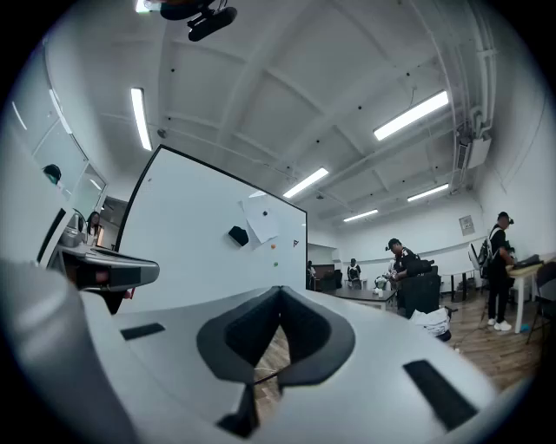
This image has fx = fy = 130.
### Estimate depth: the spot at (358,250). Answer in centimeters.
Roughly 516.1 cm

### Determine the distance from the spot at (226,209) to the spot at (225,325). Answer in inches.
Roughly 29.4 in

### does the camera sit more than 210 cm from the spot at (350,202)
Yep

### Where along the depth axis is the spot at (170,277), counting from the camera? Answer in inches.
Roughly 18.1 in

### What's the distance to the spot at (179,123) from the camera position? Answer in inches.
Roughly 86.5 in

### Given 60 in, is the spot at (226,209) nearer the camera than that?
Yep

